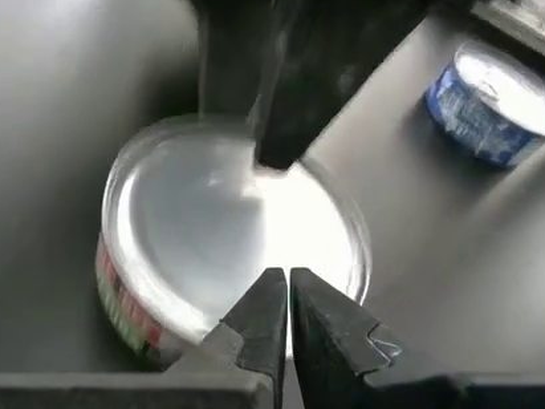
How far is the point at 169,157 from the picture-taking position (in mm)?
124

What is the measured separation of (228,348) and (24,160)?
0.12 meters

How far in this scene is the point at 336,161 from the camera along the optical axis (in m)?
0.22

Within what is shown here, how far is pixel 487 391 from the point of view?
35 mm

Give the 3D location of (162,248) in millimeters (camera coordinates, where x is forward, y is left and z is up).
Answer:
(111, 29, -12)

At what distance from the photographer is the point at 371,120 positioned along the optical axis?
26.1cm

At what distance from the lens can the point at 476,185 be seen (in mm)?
266

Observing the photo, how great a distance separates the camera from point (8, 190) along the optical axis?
0.14 metres

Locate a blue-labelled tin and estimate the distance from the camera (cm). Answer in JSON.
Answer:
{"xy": [491, 100], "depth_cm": 27.7}

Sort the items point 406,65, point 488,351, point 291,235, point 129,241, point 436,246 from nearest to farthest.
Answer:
point 129,241, point 291,235, point 488,351, point 436,246, point 406,65

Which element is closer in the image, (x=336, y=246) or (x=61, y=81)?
(x=336, y=246)

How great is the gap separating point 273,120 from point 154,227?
50mm

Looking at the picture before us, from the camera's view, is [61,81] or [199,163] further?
[61,81]

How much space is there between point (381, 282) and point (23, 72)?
0.565 feet

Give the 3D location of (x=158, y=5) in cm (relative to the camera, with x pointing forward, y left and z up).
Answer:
(23.8, 6.4, 11.1)

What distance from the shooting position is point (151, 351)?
11.4cm

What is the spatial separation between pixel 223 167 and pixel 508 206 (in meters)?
0.21

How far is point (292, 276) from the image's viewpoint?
98mm
